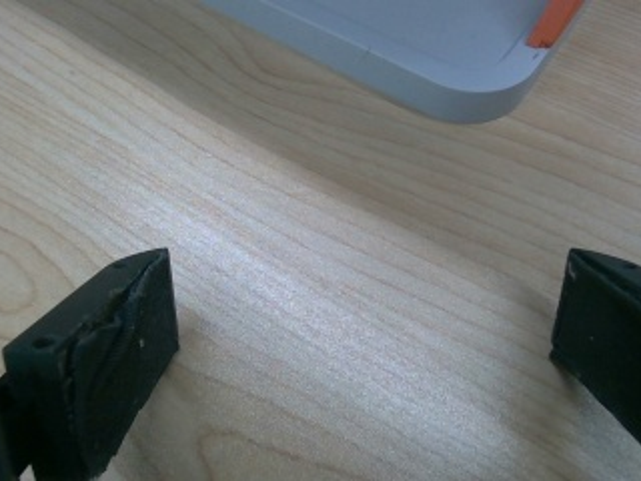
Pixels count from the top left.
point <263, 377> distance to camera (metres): 0.095
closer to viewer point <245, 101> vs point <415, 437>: point <415, 437>
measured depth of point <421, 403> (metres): 0.092
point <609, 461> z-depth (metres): 0.086
